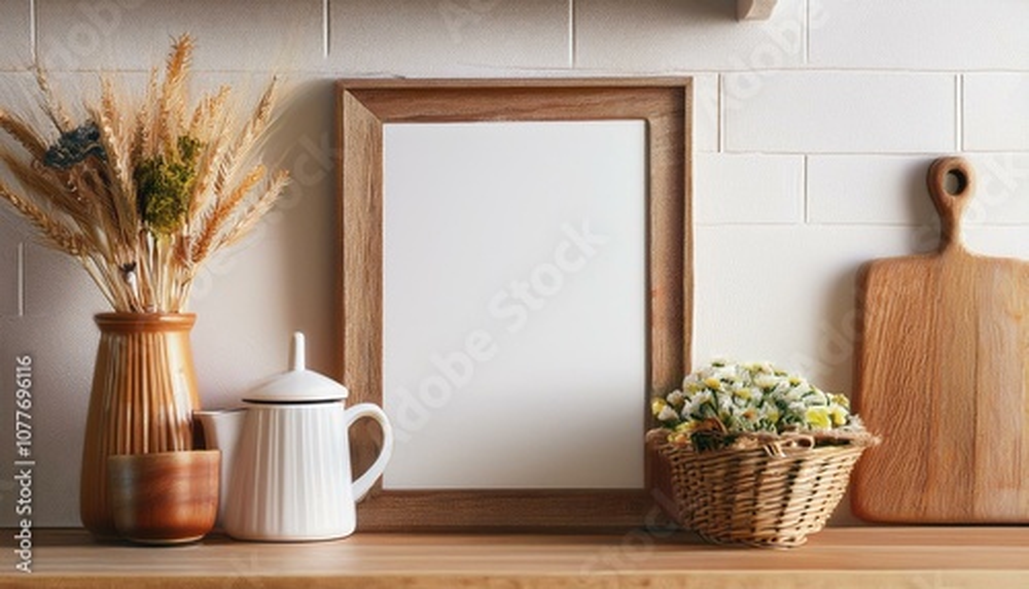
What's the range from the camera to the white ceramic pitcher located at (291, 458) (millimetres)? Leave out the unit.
1659
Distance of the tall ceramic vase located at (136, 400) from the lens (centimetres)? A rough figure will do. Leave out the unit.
167
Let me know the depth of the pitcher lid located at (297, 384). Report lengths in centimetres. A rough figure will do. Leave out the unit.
167
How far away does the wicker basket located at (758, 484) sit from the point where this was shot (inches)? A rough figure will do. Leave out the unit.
63
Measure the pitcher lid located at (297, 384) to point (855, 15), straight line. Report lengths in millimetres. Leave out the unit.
642
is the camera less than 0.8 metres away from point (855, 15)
no
